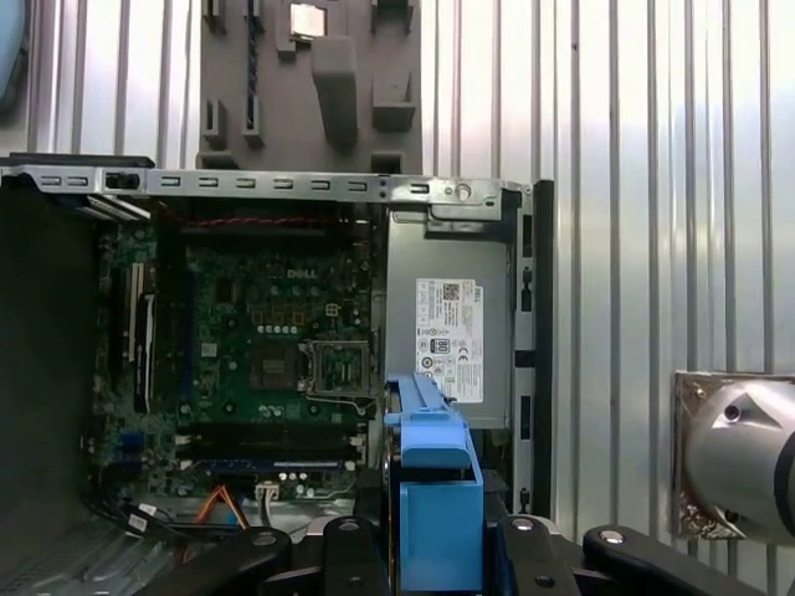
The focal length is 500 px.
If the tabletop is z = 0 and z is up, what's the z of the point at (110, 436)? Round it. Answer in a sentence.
It's 2 centimeters up.
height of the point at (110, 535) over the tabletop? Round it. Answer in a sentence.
It's 5 centimeters up.
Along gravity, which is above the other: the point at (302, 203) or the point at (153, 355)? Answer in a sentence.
The point at (302, 203) is higher.
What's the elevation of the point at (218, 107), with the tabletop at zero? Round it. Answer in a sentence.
It's 3 centimeters up.
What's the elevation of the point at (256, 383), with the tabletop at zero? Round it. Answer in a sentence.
Its height is 2 centimeters.
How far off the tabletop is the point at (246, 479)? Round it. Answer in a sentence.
Its height is 3 centimeters.
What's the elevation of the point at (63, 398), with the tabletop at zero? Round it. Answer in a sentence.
Its height is 7 centimeters.
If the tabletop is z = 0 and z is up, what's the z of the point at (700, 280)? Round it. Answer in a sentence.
It's 0 centimeters up.
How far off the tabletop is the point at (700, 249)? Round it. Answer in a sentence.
It's 0 centimeters up.
